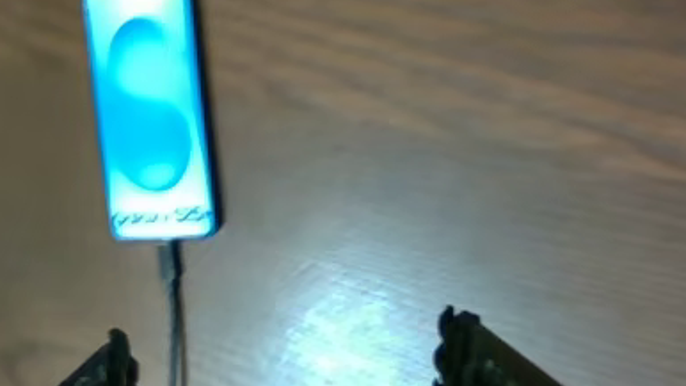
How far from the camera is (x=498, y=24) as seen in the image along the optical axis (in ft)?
0.894

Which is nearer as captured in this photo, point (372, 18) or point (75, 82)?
point (372, 18)

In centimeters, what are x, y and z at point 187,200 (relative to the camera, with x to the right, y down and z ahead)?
(-8.9, 0.4, 32.3)

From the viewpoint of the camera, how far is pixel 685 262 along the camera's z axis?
265 mm

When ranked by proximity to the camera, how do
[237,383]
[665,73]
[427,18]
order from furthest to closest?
[237,383]
[427,18]
[665,73]

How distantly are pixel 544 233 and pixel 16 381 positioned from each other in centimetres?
36.1

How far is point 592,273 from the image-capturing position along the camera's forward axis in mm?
276

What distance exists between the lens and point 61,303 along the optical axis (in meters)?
0.368

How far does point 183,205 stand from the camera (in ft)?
1.063

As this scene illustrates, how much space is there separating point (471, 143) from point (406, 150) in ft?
0.102

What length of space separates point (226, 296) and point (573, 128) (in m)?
0.201

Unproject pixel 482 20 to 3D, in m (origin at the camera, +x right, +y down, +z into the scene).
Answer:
(0.064, -0.080, 0.274)

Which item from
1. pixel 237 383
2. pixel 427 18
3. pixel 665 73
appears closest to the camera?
pixel 665 73

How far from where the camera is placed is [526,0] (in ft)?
0.879

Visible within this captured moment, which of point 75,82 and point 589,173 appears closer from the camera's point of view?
point 589,173

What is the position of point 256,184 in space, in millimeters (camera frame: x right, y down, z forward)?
(-48, -5, 316)

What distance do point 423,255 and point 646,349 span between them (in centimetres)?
10.3

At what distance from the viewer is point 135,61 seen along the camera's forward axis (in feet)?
1.054

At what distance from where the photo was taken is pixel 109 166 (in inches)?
13.19

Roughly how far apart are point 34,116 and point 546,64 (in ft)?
1.002

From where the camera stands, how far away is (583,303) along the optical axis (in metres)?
0.278

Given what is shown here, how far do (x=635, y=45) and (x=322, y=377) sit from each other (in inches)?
8.71
